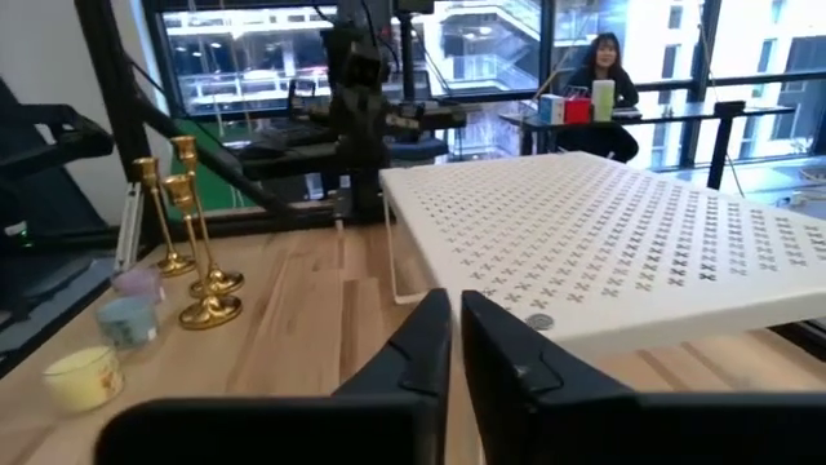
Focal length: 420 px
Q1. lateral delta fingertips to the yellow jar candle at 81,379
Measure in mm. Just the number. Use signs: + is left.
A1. +285

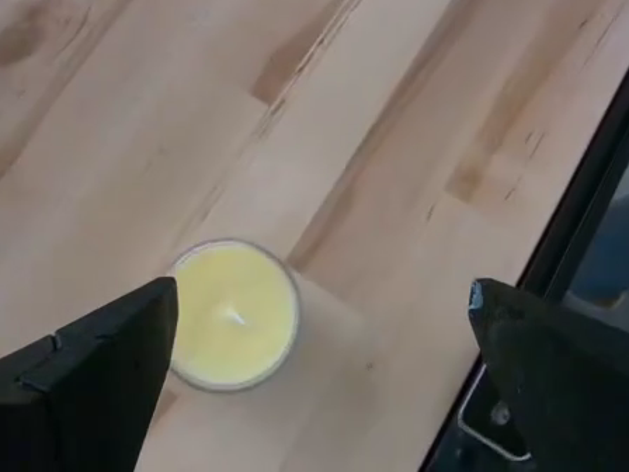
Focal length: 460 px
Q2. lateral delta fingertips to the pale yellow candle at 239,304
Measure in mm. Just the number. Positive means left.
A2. +25

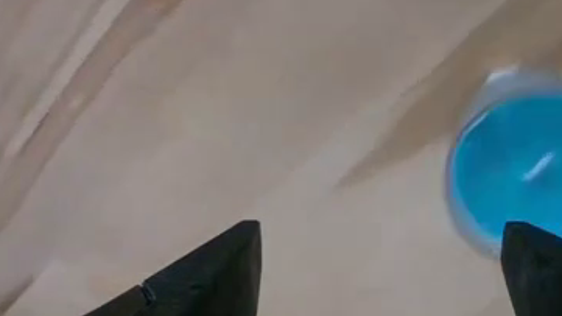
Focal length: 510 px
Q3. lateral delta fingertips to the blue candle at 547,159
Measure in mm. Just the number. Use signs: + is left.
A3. -47

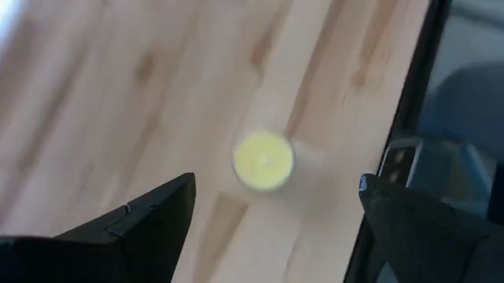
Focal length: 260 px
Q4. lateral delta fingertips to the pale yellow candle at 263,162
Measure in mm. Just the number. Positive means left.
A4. +3

